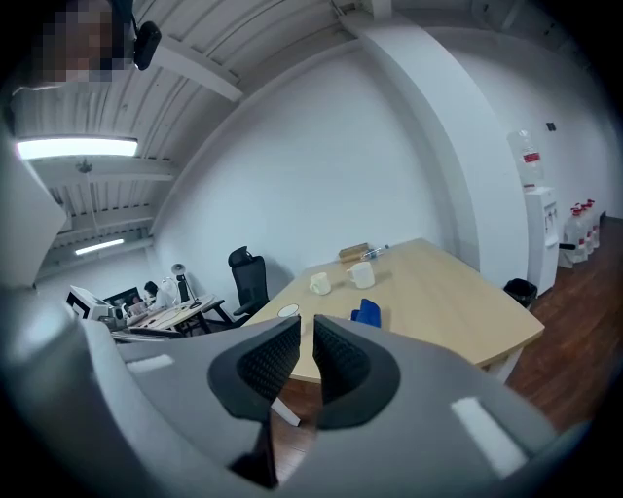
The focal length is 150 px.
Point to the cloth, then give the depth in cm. (x=367, y=312), 36.3 cm
